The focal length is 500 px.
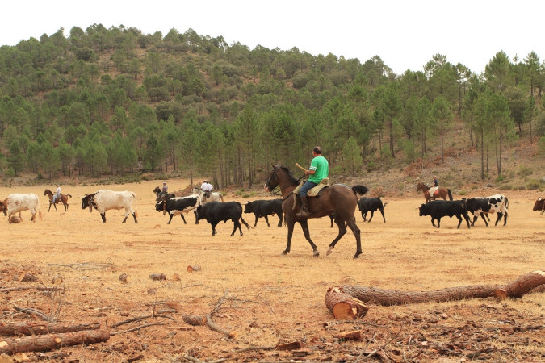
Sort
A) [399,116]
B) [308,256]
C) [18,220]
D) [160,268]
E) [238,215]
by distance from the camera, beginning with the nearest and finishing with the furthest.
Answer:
1. [160,268]
2. [308,256]
3. [238,215]
4. [18,220]
5. [399,116]

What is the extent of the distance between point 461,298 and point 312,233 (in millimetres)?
14630

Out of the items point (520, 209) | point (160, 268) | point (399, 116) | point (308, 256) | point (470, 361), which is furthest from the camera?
point (399, 116)

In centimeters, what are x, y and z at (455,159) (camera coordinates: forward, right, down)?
(6059, 2230, -270)

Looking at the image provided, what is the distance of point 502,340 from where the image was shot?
5.82 metres

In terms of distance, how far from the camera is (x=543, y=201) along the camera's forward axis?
2841cm

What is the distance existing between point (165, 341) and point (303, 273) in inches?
215

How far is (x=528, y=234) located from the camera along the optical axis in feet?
63.7

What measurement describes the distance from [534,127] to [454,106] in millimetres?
16314

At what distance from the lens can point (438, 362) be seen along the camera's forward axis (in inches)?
201

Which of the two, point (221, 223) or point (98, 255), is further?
point (221, 223)

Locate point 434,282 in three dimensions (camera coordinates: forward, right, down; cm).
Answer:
(967, 315, 197)

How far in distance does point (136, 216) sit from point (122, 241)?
410 inches

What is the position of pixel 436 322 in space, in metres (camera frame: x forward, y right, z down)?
(6.68, 2.20, 1.89)

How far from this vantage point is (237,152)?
222ft

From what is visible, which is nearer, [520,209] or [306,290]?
[306,290]

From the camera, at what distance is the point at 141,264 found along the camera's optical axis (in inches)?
484

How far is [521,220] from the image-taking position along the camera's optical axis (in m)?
26.5

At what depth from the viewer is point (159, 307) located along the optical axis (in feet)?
25.3

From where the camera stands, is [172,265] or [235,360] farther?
[172,265]

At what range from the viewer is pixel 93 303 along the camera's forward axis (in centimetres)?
794

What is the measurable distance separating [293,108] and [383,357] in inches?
2747

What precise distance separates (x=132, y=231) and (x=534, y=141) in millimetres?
55016
